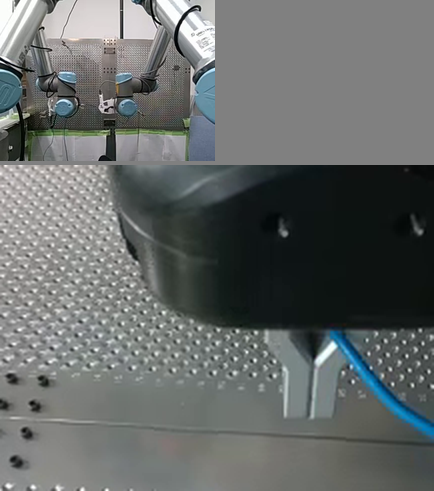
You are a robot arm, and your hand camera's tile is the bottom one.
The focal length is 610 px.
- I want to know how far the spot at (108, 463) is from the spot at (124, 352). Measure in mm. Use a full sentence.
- The spot at (108, 463) and the spot at (124, 352) are 132 millimetres apart.
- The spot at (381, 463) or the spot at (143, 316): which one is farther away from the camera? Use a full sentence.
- When the spot at (381, 463) and the spot at (143, 316) are compared by camera distance, the farther is the spot at (143, 316).
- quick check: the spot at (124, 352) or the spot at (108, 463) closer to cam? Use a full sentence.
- Weighing the spot at (124, 352) against the spot at (108, 463) for camera distance, the nearer is the spot at (108, 463).
